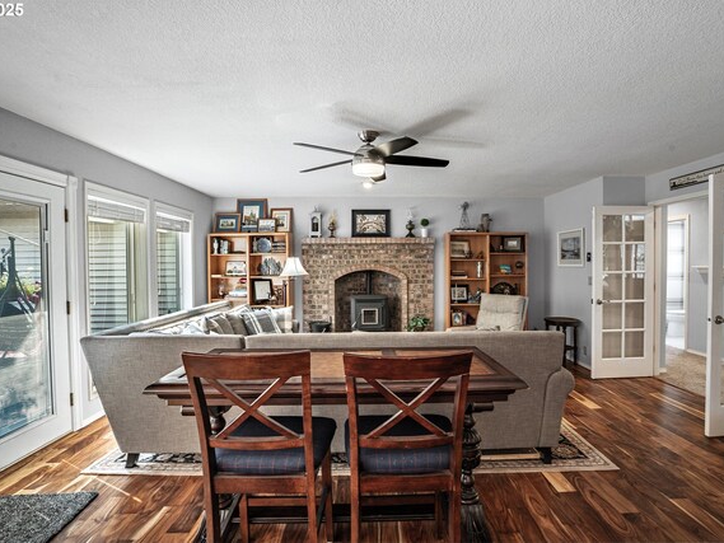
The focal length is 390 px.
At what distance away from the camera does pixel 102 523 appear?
6.65ft

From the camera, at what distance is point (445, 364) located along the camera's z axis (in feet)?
4.53

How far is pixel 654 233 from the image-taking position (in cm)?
432

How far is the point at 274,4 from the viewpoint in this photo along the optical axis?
1543 mm

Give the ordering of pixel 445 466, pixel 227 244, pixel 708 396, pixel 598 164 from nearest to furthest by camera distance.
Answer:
pixel 445 466 → pixel 708 396 → pixel 598 164 → pixel 227 244

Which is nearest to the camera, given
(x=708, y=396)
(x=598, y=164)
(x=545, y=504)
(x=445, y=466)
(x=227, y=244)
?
(x=445, y=466)

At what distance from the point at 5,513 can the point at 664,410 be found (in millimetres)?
4668

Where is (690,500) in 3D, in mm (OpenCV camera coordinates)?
(1781, 1242, 2066)

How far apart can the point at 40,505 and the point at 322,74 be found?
9.10 feet

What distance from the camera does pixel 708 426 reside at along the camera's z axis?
2793mm

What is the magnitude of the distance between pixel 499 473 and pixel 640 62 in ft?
7.91

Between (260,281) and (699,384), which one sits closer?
(699,384)

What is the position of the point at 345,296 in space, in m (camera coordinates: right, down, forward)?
(-0.26, 0.40, 6.13)

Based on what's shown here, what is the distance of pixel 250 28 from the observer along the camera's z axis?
170 centimetres

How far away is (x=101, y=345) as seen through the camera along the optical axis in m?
2.49

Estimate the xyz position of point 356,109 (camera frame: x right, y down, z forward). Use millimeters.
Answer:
(-32, -1067, 2574)

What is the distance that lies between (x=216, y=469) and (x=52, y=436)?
2254 millimetres

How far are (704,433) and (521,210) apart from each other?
12.8ft

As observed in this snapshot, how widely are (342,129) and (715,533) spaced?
3.14 meters

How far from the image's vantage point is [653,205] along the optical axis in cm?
429

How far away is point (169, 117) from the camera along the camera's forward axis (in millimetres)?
2734

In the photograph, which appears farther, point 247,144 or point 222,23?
point 247,144
